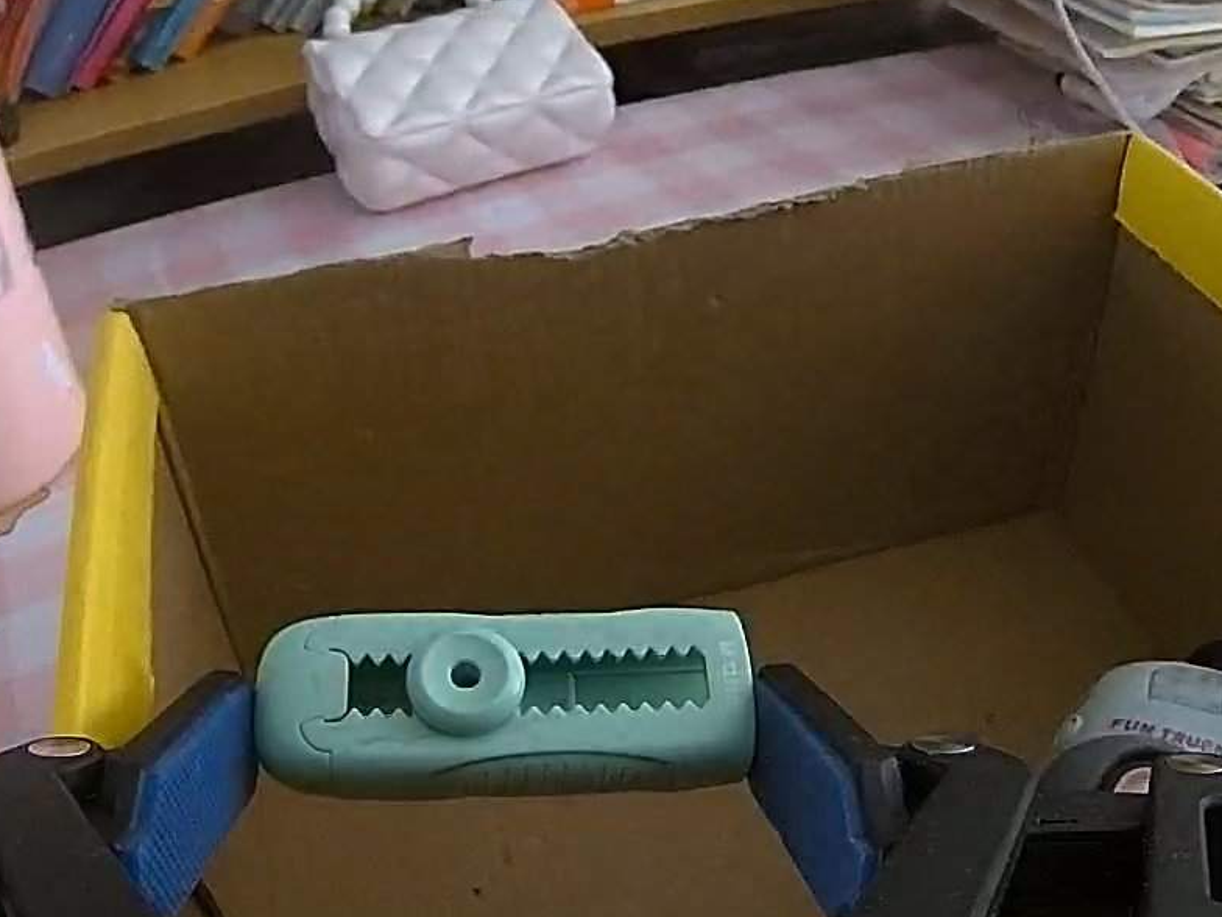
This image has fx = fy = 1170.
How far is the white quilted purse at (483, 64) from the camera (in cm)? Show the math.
True span ≈ 12.5 cm
Endpoints: (313, 114), (584, 35)
Apparent span = sqrt((584 - 313)^2 + (114 - 35)^2) = 282 px
Distance = focal length * true span / apparent span = 1170 * 12.5 / 282 = 51.9 cm
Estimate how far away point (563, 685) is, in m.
0.14
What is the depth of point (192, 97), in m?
0.53
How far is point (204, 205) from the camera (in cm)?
55.0
